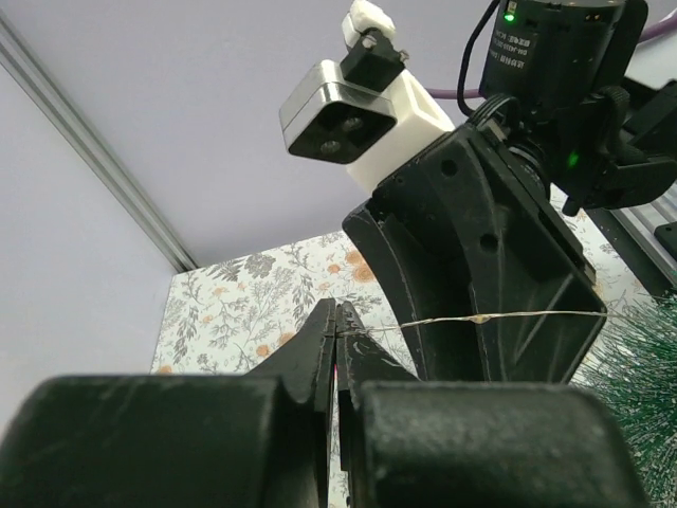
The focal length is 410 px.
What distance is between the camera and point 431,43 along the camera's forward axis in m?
0.57

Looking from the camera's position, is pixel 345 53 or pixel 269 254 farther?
pixel 269 254

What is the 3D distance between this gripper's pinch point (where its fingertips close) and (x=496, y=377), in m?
0.07

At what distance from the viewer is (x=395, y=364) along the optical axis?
8.9cm

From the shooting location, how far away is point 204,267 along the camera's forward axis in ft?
2.69

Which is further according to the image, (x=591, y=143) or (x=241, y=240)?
(x=241, y=240)

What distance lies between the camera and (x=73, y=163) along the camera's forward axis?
59.0 centimetres

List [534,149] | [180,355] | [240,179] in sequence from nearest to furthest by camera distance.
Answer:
[534,149]
[180,355]
[240,179]

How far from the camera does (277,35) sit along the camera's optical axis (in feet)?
1.79

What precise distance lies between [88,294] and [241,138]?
315 mm

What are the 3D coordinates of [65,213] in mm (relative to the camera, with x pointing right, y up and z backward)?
(-370, 60, -550)

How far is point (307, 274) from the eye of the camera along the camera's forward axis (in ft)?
2.26

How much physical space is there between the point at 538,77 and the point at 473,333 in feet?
0.42

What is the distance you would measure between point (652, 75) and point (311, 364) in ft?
0.92

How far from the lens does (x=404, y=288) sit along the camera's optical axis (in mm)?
189

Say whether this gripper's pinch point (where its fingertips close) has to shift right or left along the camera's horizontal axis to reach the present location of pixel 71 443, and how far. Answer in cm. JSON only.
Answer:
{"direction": "left", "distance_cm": 1.8}

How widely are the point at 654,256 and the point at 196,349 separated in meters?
0.67

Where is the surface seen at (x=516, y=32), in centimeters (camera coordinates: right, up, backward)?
(8.6, 11.0, -19.8)

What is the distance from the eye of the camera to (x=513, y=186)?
16.6 cm

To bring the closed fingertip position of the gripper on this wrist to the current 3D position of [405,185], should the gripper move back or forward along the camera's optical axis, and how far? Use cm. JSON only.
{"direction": "forward", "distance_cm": 3.5}

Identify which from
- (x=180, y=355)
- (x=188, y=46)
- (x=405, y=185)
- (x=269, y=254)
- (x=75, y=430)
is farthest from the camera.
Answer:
(x=269, y=254)

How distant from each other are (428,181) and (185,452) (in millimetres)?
159

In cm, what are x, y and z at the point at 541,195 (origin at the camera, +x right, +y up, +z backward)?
(8.7, 2.7, -17.8)

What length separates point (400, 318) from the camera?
0.19 meters

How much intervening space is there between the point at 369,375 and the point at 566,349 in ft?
0.39

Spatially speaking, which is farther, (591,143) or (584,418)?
(591,143)

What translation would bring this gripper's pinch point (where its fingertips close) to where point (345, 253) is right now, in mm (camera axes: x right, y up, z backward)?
(11, 27, -547)
